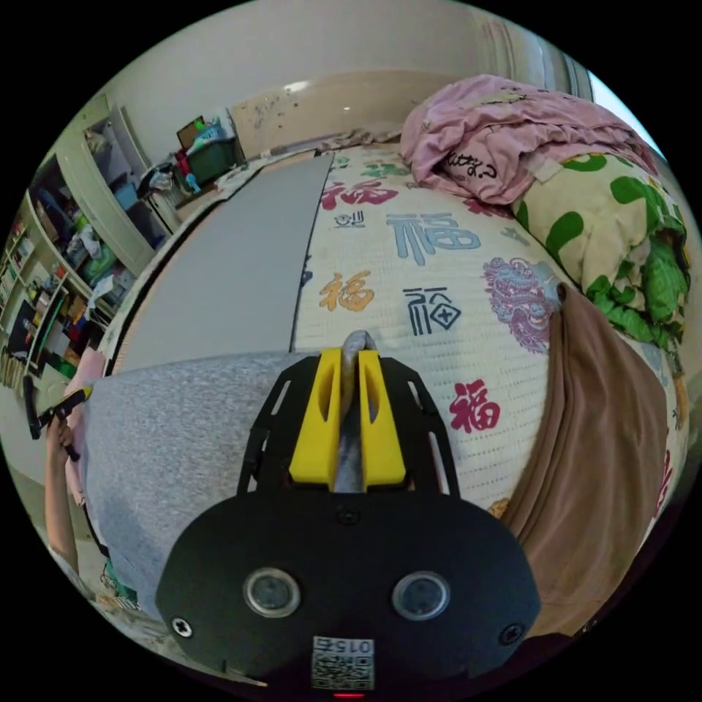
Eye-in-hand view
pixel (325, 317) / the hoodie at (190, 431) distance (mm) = 219
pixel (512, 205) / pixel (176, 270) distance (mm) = 825
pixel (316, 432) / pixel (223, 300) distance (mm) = 306
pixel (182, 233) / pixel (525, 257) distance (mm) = 1067
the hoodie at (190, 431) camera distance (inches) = 8
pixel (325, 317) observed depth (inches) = 10
